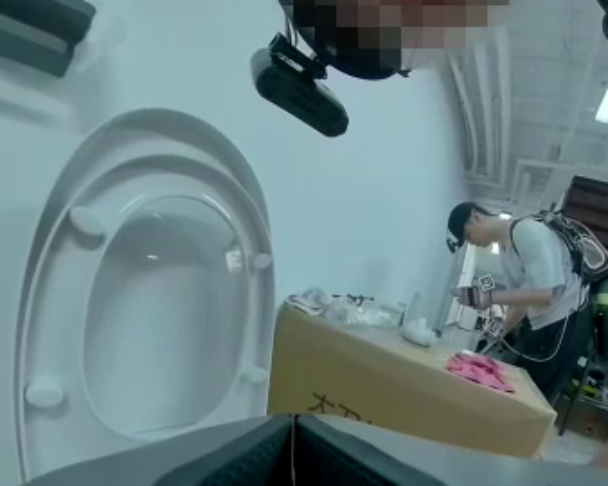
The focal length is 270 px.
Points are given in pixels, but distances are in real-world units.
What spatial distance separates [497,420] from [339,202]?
3.014 ft

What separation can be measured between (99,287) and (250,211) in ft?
0.814

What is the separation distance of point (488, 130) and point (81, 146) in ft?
11.851

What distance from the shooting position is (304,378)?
80.2 cm

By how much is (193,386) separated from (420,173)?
6.336 feet

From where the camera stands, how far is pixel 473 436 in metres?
0.493

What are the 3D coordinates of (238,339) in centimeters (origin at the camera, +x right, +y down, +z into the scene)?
(-10.7, 15.6, 41.4)

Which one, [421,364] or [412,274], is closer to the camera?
[421,364]

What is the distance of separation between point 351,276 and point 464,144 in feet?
9.632

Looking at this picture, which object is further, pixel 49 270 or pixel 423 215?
pixel 423 215

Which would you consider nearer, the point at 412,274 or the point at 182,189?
the point at 182,189

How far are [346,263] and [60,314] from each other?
1.122 metres

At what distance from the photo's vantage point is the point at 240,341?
0.413 m

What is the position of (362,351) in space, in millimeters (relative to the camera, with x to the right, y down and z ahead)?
(169, 306, 720)

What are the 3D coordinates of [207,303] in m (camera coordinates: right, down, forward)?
(-0.159, 0.098, 0.421)

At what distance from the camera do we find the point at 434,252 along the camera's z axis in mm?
2509

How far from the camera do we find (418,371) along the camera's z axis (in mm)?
620

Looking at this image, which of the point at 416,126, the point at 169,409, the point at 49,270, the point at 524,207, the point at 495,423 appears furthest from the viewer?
the point at 524,207

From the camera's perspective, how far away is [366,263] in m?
1.401

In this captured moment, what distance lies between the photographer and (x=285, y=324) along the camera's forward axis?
2.952ft

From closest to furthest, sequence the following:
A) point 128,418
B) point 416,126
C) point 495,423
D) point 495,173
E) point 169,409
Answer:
point 128,418, point 169,409, point 495,423, point 416,126, point 495,173

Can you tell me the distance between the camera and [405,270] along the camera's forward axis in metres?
1.899

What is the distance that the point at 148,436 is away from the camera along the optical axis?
0.280m
